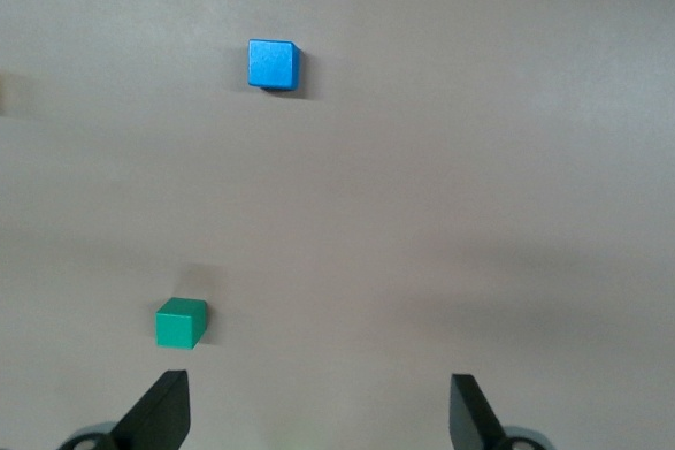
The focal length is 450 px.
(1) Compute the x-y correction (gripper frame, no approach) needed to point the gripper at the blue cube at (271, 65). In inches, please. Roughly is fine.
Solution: left by 3 in / up by 8 in
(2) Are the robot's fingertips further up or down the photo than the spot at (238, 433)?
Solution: up
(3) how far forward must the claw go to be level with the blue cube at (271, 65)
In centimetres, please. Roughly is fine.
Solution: 35 cm
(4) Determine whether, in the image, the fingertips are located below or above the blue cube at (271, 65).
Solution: below
